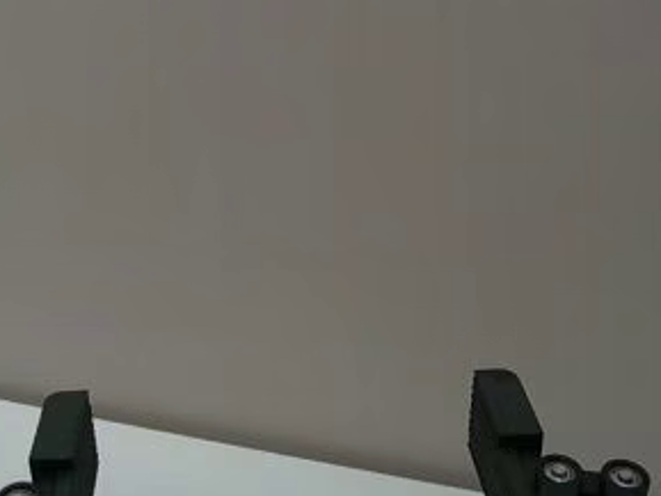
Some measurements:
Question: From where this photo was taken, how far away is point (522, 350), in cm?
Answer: 42.1 centimeters.

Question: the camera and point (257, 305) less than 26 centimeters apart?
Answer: Nope.

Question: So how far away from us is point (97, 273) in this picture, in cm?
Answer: 44.6 centimeters.

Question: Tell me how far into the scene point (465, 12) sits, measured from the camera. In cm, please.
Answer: 35.1 centimeters.

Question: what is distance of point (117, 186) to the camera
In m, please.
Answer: 0.419 meters.

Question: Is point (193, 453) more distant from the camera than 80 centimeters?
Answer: Nope.

